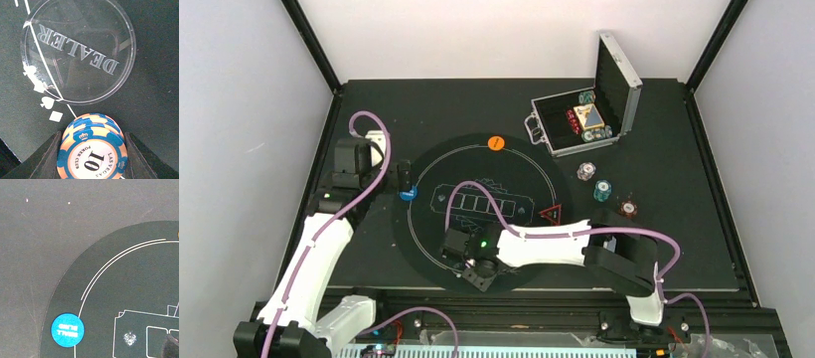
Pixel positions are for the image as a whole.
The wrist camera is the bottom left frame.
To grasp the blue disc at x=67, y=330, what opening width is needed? Roughly 0.049 m.
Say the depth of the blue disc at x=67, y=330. Estimated at 0.275 m.
